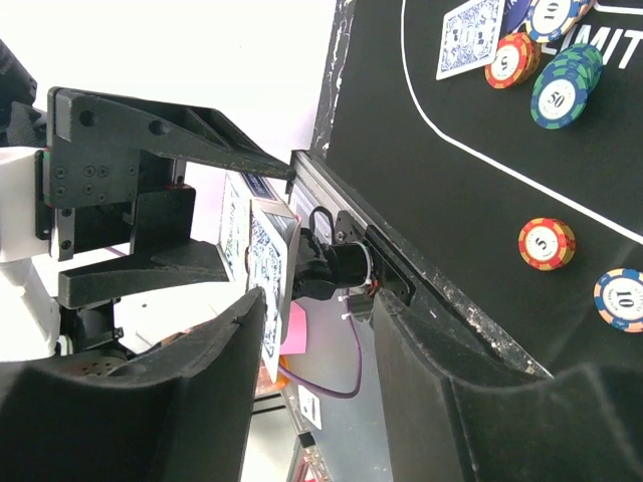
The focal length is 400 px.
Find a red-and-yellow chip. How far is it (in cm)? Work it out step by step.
Pixel: (546, 240)
Edge pixels: (547, 218), (547, 270)
Apparent size = 270 - 218 = 52 px
Actual size ~ 4.0 cm
Depth = focal length * actual size / apparent size = 400 * 4.0 / 52 = 30.8 cm
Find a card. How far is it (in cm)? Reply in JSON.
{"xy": [472, 25], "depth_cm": 35.6}
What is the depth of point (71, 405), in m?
0.040
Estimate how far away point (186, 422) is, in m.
0.064
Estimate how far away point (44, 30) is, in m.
0.517
